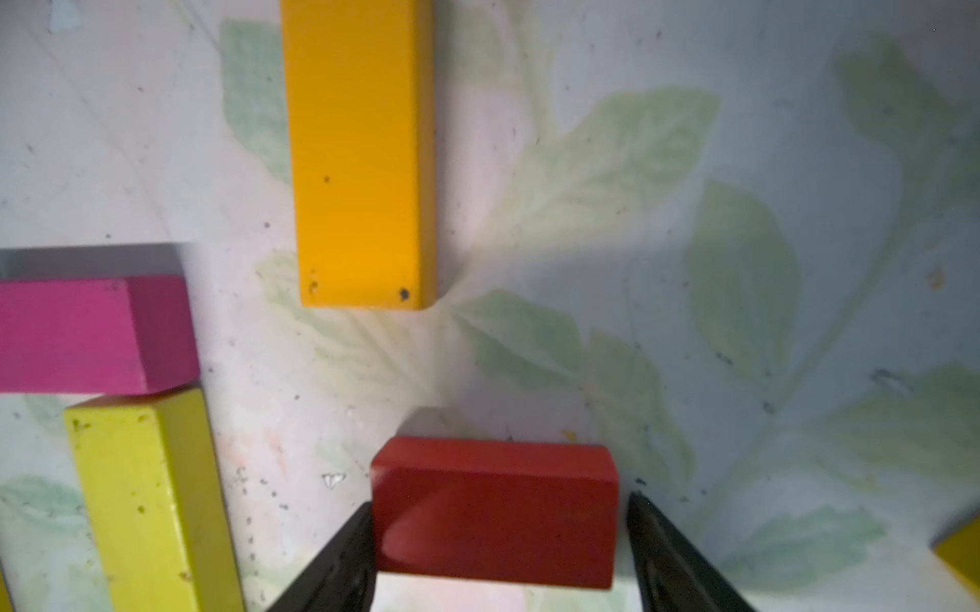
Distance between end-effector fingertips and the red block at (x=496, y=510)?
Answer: 1.4 cm.
